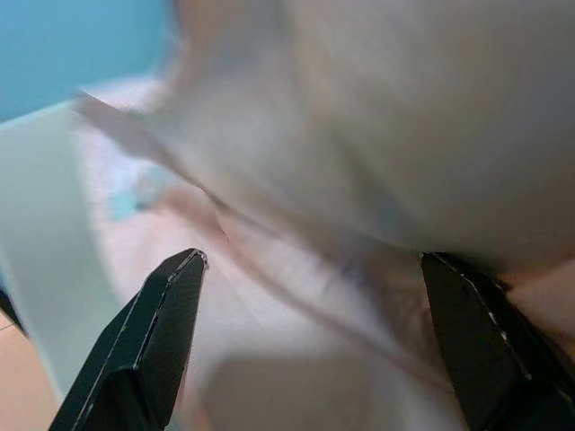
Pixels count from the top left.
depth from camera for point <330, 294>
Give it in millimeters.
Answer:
~117 mm.
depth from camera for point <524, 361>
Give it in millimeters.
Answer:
~65 mm.
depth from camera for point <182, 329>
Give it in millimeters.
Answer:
~88 mm.
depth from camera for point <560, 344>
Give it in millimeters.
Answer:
~78 mm.
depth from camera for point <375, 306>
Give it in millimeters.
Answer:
~112 mm.
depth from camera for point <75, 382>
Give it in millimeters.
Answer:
~64 mm.
